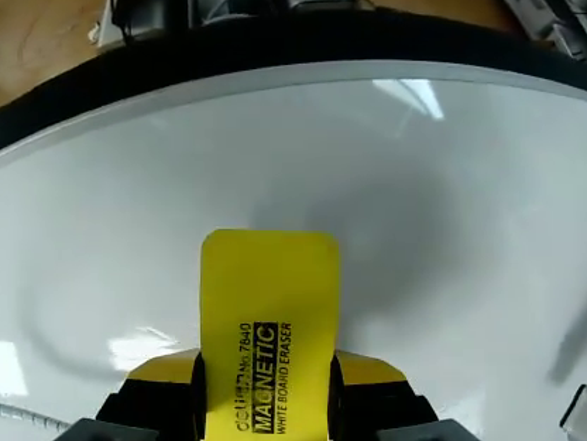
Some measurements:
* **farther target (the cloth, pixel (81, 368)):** not found
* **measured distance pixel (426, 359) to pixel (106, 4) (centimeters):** 117
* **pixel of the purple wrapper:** not found
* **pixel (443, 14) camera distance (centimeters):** 115
